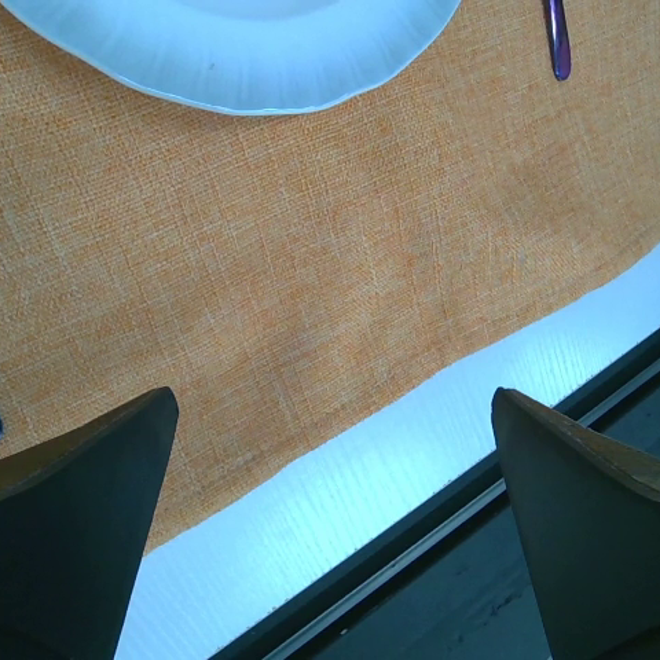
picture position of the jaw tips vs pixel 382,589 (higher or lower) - higher
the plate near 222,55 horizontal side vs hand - left
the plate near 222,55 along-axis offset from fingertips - 10.1 centimeters
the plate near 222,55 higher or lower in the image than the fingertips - higher
